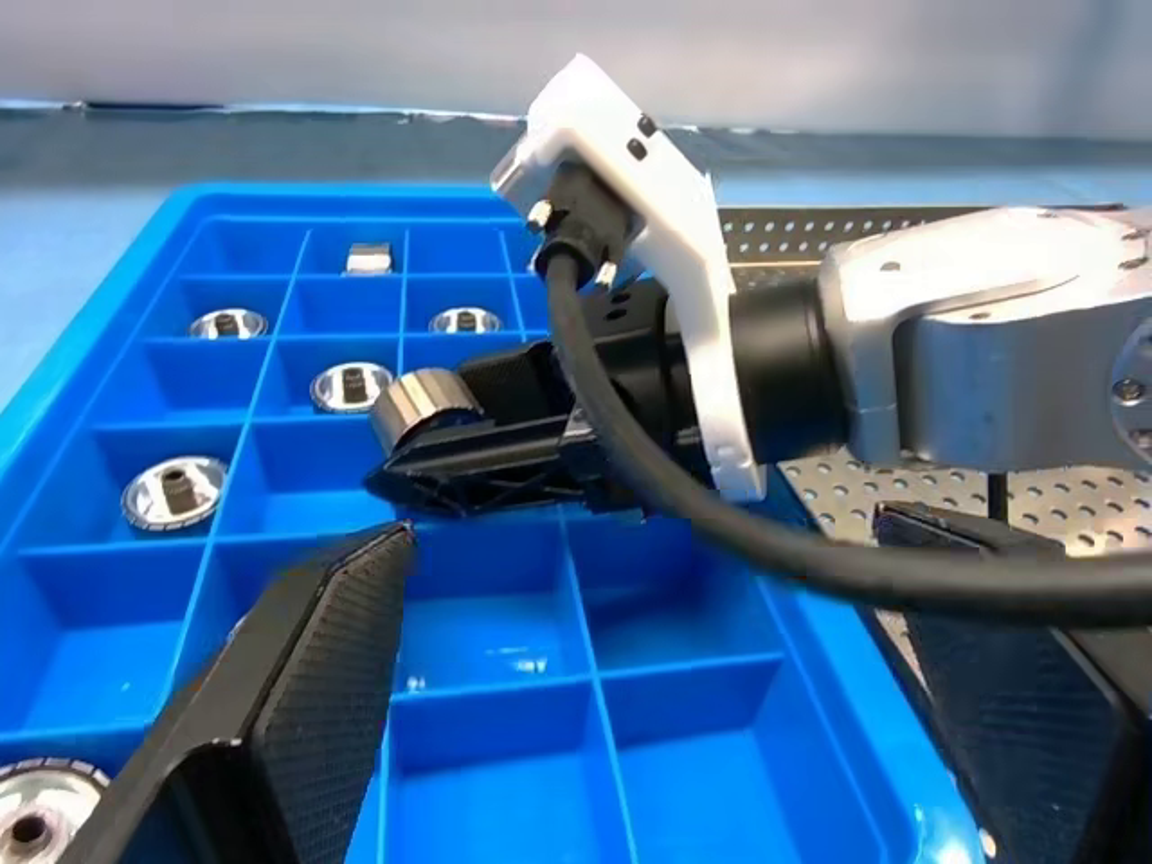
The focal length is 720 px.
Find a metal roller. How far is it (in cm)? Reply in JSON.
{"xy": [425, 396], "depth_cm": 21.7}
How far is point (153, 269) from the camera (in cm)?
29.4
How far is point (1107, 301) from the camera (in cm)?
13.8
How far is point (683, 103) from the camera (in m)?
0.675
